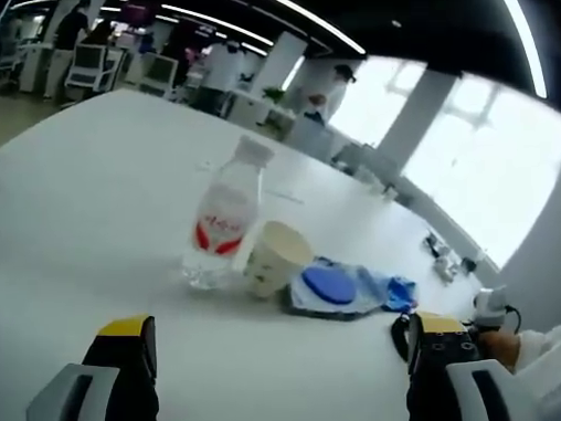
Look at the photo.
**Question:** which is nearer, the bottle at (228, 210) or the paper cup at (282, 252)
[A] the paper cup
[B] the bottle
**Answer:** B

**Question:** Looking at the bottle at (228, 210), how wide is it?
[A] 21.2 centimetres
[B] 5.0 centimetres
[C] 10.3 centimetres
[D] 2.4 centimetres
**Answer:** B

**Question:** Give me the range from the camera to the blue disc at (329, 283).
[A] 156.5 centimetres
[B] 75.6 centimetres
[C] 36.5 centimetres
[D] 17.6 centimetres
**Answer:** C

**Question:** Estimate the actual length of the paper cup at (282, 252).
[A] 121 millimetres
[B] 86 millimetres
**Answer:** B

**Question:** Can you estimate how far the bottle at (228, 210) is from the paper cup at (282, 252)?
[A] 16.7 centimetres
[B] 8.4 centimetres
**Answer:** B

